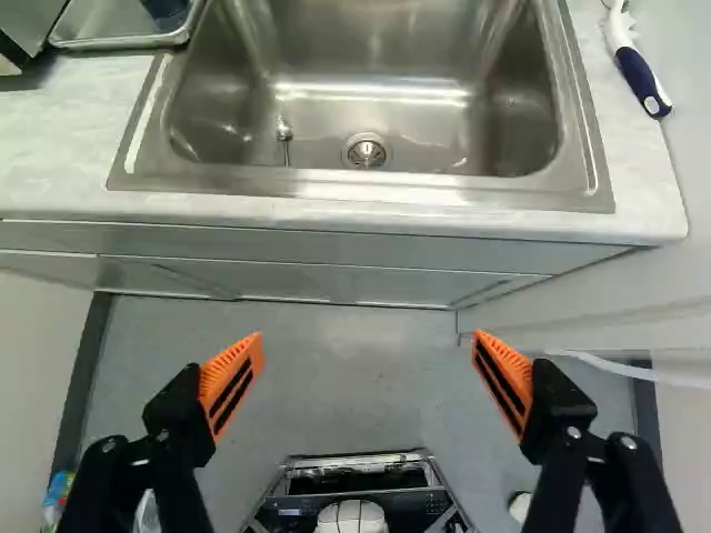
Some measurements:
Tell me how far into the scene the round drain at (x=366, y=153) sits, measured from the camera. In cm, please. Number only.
59
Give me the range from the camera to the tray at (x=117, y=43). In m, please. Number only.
0.38
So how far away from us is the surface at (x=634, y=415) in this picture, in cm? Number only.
104
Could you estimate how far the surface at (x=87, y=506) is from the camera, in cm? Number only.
8
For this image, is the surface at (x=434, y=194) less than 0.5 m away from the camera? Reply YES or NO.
YES
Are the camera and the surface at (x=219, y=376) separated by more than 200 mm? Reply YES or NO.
NO
